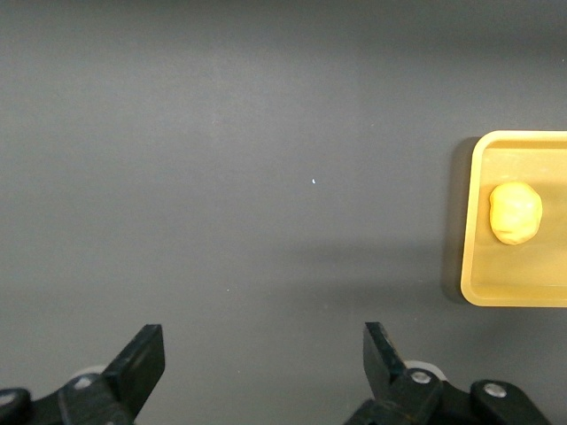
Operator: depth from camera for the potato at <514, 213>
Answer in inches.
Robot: ~18.9 inches
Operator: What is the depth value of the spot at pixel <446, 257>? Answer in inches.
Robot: ~21.4 inches
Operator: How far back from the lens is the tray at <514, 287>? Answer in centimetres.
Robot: ~54.3 centimetres
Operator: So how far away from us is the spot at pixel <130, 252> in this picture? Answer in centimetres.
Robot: ~54.9 centimetres
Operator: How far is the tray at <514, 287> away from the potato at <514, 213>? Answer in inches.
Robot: ~5.5 inches
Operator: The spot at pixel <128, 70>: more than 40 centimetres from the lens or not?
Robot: yes
